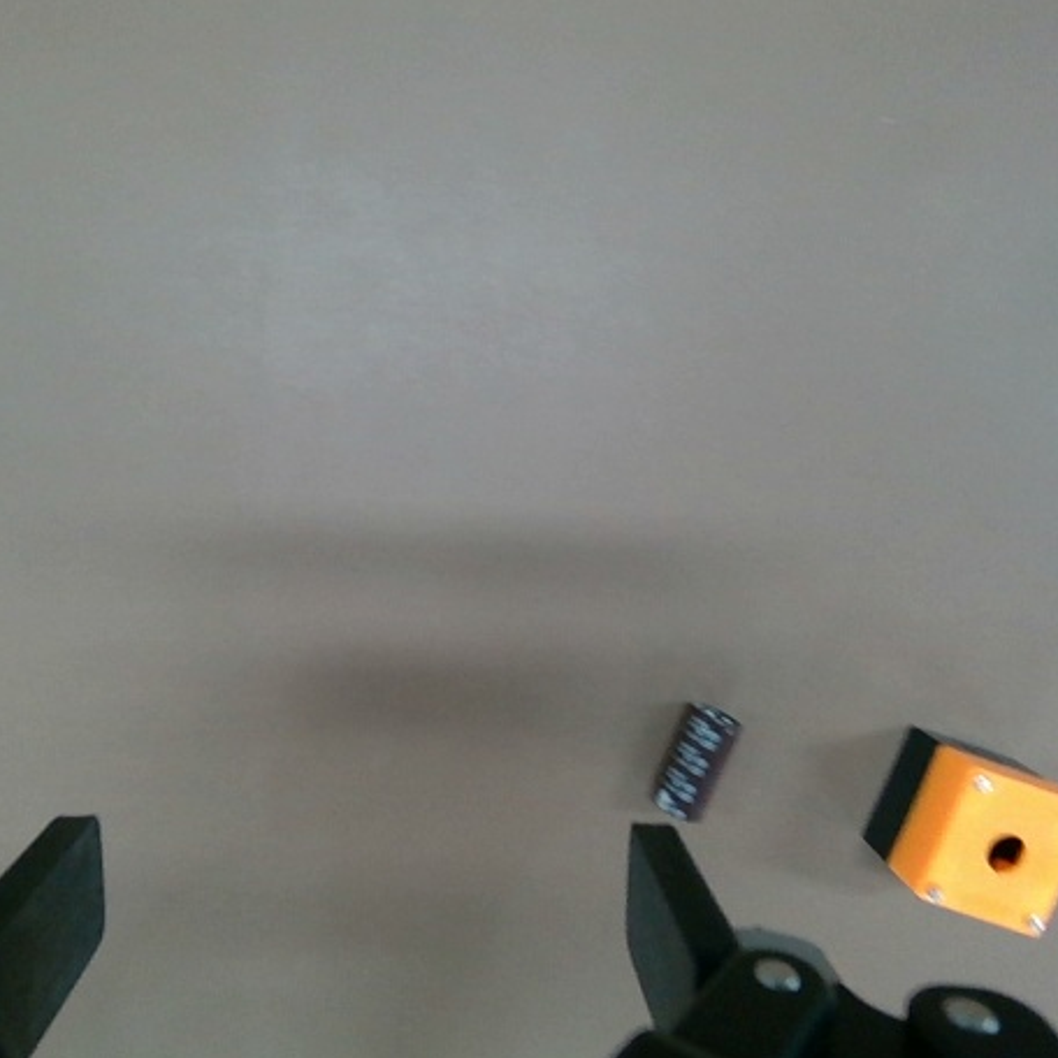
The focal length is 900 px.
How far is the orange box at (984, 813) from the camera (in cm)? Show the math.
Real span ≈ 8.4 cm
Endpoints: (940, 905), (1009, 763)
Apparent span = √((1009 − 940)² + (905 − 763)²) = 158 px
Distance = focal length × real span / apparent span = 900 × 8.4 / 158 = 47.8 cm
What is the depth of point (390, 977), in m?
0.544
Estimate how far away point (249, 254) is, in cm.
48.2
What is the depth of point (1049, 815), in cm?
46.4
